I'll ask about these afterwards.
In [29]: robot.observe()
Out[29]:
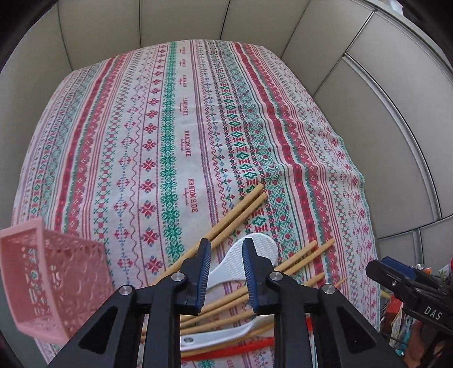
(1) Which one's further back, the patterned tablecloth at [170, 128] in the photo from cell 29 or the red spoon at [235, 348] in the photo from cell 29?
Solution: The patterned tablecloth
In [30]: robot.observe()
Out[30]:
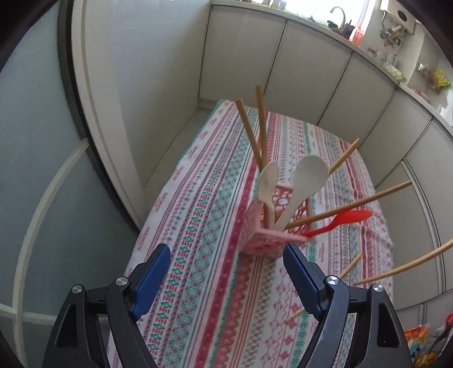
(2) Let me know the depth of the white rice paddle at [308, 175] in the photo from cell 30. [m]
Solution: 0.208 meters
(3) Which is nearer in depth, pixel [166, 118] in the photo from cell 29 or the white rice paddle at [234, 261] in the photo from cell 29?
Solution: The white rice paddle at [234, 261] in the photo from cell 29
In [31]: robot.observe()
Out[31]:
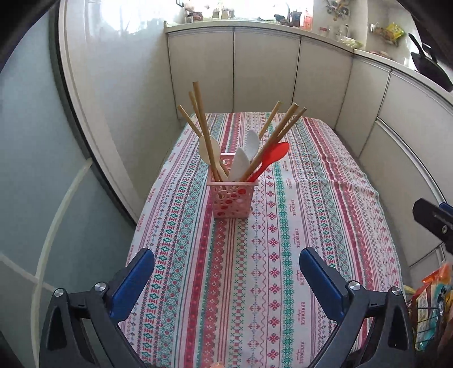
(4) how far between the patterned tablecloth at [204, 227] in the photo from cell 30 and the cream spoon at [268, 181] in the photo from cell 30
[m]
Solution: 0.142 meters
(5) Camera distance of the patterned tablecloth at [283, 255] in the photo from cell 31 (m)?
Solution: 0.290 meters
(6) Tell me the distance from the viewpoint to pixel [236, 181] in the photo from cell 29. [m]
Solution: 0.195 meters
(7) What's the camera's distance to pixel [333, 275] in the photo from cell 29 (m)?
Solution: 0.189 meters
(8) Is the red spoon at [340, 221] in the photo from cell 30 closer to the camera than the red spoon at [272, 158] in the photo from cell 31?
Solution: Yes
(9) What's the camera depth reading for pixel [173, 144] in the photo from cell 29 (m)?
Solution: 0.205 meters
